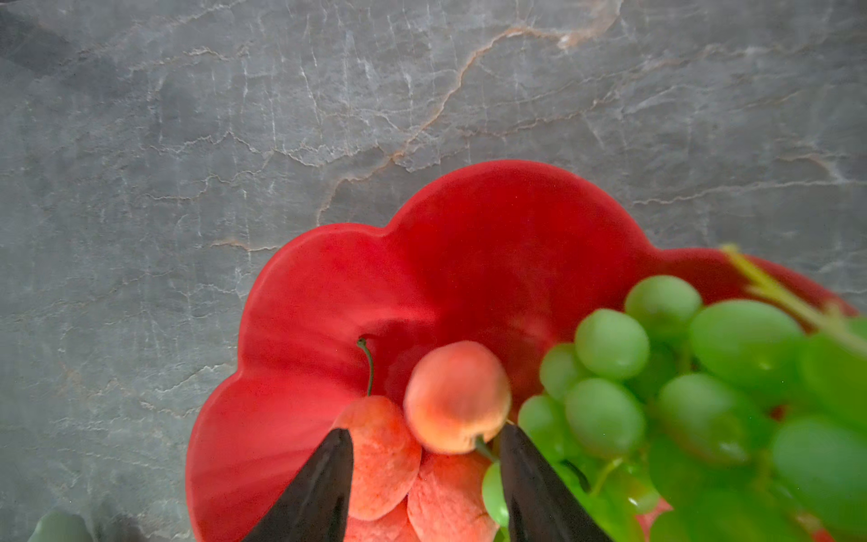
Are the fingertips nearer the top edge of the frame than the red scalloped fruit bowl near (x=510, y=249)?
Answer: No.
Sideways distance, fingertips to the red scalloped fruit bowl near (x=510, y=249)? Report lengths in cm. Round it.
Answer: Right by 3 centimetres.
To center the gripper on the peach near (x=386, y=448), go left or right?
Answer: Left.
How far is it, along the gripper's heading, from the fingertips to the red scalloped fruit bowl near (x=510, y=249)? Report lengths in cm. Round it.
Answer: 5 centimetres.
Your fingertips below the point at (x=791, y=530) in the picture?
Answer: No.
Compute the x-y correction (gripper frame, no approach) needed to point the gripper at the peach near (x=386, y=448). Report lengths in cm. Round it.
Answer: Left by 2 centimetres / down by 2 centimetres.
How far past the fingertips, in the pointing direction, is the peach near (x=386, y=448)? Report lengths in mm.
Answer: 13 millimetres.
